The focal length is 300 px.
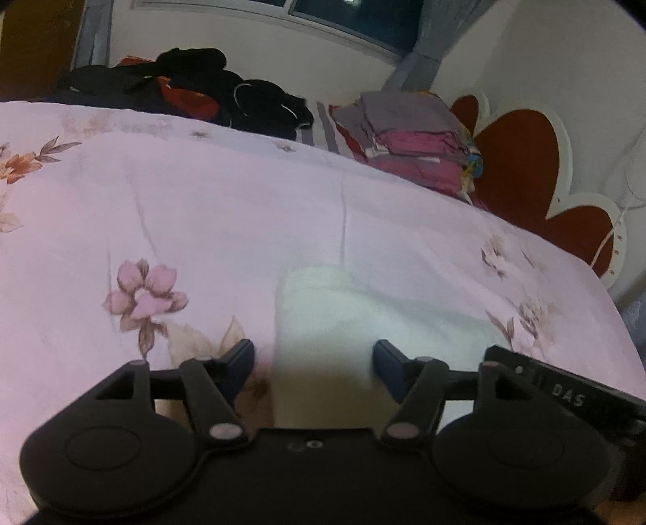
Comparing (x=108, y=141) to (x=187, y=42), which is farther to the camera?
(x=187, y=42)

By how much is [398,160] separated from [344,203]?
94.1 centimetres

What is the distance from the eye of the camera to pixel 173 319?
156 mm

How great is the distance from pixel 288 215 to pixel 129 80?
92.8cm

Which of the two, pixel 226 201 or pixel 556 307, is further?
pixel 556 307

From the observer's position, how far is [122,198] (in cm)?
19.3

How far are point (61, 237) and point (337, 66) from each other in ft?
5.66

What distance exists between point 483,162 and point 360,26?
1023 millimetres

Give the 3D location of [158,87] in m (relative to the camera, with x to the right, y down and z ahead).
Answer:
(-0.512, -0.608, 0.743)

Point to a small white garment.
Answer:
(323,323)

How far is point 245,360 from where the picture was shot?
0.13m

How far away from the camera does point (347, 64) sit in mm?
1396

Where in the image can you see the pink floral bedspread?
(242,202)

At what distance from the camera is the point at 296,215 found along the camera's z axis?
0.26 meters

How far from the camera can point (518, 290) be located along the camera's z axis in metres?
0.34

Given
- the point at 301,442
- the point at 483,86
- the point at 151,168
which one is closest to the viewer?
the point at 301,442

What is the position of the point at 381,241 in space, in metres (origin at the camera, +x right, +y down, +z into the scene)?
(0.062, -0.030, 0.277)

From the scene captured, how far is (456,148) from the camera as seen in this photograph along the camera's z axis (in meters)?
1.12

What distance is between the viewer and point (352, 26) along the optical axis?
1257 mm
